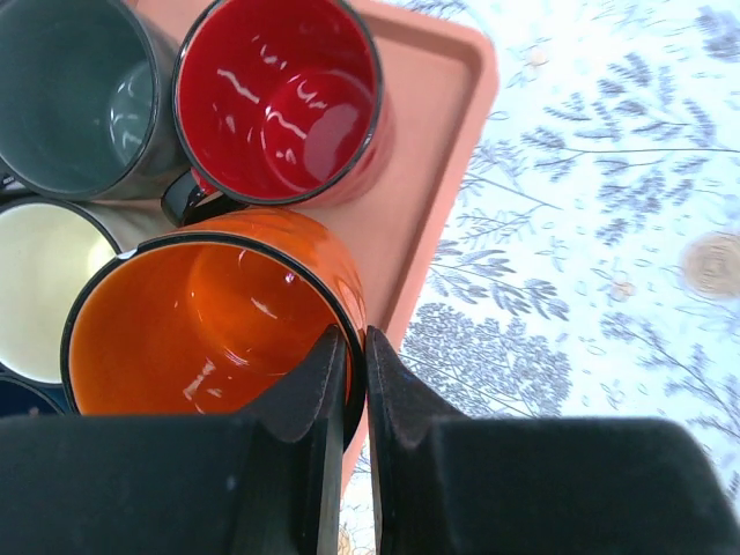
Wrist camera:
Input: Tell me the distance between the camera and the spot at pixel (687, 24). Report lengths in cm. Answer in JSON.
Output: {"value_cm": 24.3}
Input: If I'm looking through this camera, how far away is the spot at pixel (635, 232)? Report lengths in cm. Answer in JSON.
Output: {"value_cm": 25.9}
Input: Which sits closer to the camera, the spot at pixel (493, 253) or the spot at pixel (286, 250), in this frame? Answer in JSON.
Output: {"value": "spot at pixel (286, 250)"}
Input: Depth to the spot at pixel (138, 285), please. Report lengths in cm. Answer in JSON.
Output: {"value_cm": 14.2}
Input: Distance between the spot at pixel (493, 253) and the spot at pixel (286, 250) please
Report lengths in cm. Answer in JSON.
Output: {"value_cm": 17.8}
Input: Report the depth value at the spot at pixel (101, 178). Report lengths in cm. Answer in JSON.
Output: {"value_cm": 23.1}
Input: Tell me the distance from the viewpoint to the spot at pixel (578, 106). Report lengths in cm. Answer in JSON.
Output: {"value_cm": 25.6}
